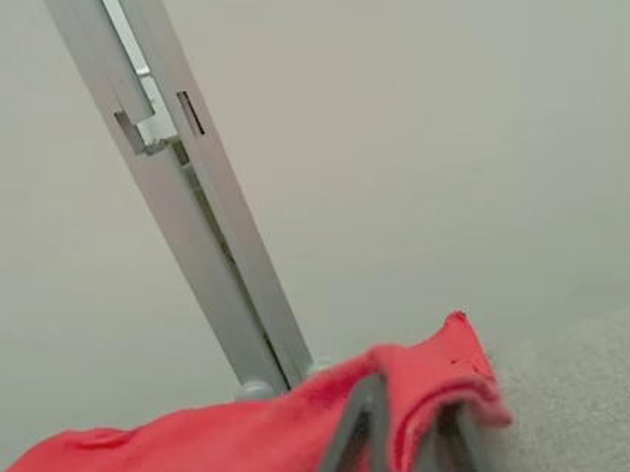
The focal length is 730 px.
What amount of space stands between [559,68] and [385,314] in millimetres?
251

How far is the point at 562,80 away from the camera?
57.1 cm

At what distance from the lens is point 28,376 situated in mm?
701

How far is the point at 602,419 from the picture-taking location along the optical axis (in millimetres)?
266

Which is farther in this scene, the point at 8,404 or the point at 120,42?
the point at 8,404

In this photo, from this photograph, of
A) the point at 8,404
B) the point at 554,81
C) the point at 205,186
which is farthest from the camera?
the point at 8,404

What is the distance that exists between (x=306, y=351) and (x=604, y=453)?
444mm

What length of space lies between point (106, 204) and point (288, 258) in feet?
0.519

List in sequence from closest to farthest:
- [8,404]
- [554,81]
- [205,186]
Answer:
[554,81] → [205,186] → [8,404]

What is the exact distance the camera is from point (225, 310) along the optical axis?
66.7cm

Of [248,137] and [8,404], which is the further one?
[8,404]

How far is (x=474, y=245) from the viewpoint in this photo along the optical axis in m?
0.622

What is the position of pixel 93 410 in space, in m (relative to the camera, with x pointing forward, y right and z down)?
(0.707, -0.213, 0.170)

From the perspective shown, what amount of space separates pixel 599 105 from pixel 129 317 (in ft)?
1.452

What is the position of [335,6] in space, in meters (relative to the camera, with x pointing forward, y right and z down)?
(0.569, 0.018, -0.169)

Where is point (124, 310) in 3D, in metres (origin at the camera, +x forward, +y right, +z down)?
(0.669, -0.170, 0.069)

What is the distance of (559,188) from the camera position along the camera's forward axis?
23.60 inches

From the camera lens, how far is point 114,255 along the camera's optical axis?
65.2 centimetres

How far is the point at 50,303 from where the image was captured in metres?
0.672

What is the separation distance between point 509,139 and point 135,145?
0.304 meters

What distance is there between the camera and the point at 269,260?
646mm

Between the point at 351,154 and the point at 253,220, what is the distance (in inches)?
4.04
